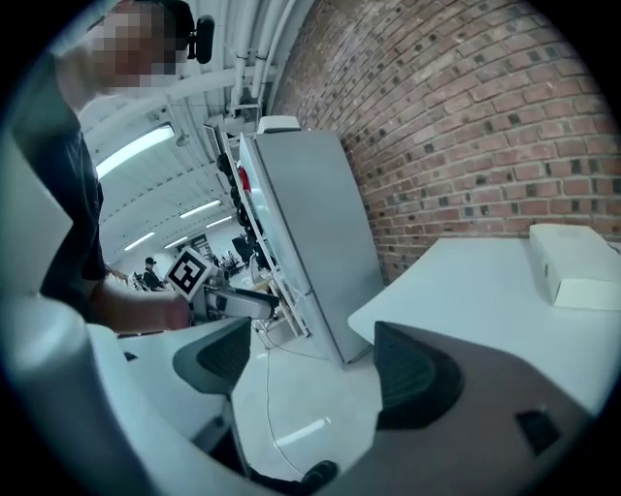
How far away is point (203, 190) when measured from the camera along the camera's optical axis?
3.204 metres

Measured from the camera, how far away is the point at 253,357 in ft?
3.898

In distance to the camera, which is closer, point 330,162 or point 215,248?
point 330,162

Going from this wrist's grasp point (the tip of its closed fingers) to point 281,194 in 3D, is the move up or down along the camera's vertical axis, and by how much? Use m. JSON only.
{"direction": "up", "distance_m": 0.305}

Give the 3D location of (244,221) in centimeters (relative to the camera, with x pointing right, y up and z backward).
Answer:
(-62.2, 26.1, -130.3)

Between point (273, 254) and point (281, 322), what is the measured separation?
3.362 ft

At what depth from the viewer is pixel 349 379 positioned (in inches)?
29.55

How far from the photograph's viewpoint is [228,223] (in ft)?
12.756

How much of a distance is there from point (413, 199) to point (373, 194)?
0.862 feet

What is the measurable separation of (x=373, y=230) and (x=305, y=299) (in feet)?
2.111

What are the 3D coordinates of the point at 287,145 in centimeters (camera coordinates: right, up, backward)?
(-10.9, 52.1, -64.1)

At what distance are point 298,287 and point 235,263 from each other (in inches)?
147.52

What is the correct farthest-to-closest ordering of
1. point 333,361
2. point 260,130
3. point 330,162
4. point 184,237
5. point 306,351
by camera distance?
point 184,237
point 306,351
point 333,361
point 330,162
point 260,130

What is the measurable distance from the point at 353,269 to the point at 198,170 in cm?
358.0

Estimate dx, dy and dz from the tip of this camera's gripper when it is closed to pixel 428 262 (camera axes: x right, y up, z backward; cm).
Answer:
(43.7, 0.5, -33.4)

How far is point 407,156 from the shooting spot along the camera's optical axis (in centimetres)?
54.3

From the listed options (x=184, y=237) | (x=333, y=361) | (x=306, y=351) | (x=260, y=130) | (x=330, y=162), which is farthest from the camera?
(x=184, y=237)

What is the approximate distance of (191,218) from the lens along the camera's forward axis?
131.93 inches

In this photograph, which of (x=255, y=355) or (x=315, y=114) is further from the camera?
(x=255, y=355)

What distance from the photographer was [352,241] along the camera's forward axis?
81.9 cm

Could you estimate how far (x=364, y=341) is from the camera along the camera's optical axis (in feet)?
2.985

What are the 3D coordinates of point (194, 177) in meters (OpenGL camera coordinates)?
(-2.577, 1.598, -2.578)

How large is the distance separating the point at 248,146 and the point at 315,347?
4.893ft

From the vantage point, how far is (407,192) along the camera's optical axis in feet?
2.063

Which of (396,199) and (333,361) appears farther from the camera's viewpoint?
(333,361)

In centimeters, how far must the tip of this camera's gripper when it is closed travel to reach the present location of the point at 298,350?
136.4

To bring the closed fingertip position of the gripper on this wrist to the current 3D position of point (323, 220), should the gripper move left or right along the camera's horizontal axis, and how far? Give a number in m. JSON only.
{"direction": "right", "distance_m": 0.080}
